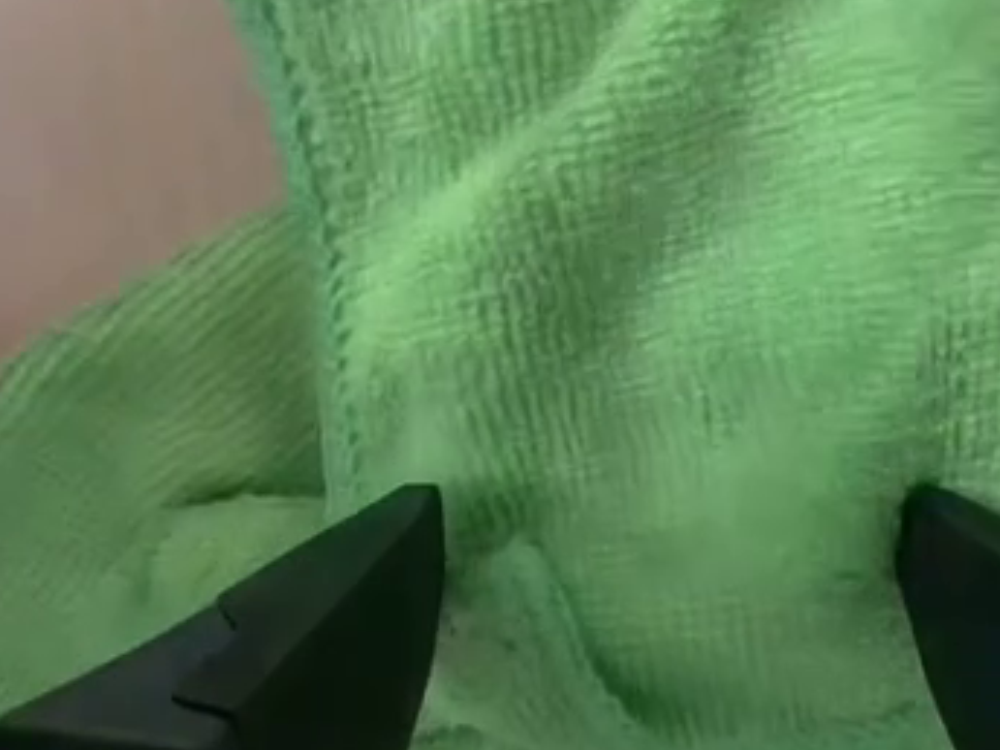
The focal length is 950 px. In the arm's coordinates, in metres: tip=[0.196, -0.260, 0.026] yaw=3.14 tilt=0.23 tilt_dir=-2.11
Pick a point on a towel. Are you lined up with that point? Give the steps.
Towel: pixel (675, 277)
Going straight down, the gripper lands at: (670, 515)
Offset right in the image ≈ 0.002 m
Offset up in the image ≈ 0.029 m
Image right, in the arm's axes = (cos(yaw), sin(yaw)) = (cos(3.14), sin(3.14)) = (-1.000, 0.002)
Image up, in the arm's axes = (-sin(yaw), cos(yaw)) = (-0.002, -1.000)
Move = offset right × image right + offset up × image up = 0.002 × (-1.000, 0.002) + 0.029 × (-0.002, -1.000) = (-0.002, -0.029) m
Target = tip + move = (0.196, -0.260) + (-0.002, -0.029) = (0.194, -0.289) m
Distance to move = √((-0.002)² + (-0.029)²) = 0.029 m
Lined up (within 0.02 m)? 0.029 ≥ 0.02, so no
